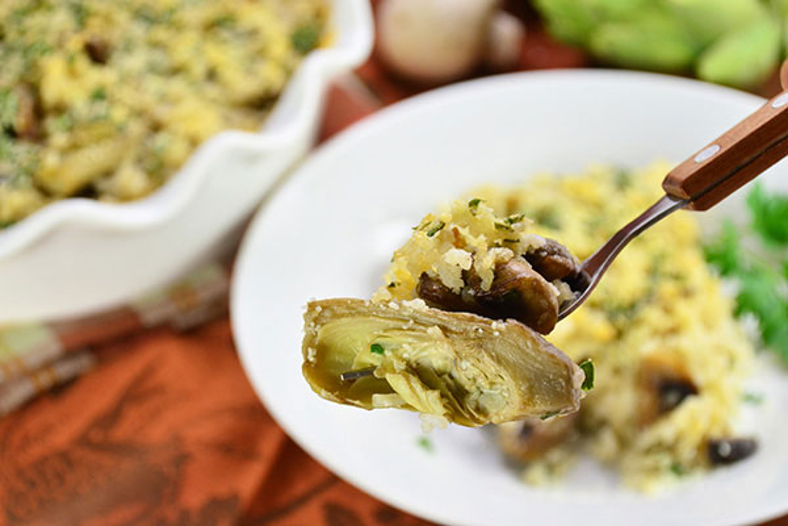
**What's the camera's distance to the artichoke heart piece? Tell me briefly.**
Roughly 20.6 cm from the viewpoint.

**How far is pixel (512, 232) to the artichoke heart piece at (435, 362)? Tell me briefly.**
Straight line: 2.7 cm.

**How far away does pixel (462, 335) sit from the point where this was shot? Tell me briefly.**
It's 20.4 cm away.

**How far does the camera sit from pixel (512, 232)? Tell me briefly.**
Approximately 21.9 cm.

